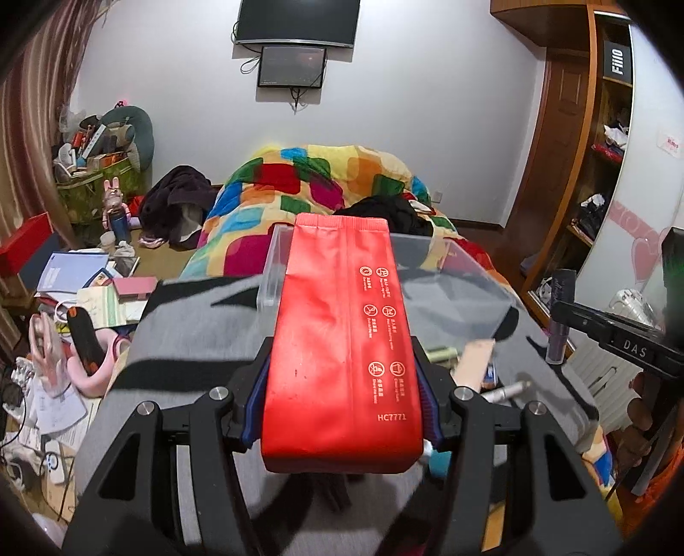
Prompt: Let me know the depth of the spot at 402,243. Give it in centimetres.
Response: Roughly 33.9 cm.

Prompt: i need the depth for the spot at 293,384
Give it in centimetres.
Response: 7.8 cm from the camera.

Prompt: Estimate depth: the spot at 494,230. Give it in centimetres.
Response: Roughly 215.4 cm.

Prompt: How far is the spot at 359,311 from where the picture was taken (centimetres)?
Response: 10.1 cm.

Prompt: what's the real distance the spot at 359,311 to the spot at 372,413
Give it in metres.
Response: It comes to 0.041 m.

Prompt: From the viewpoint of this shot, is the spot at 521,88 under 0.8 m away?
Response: no

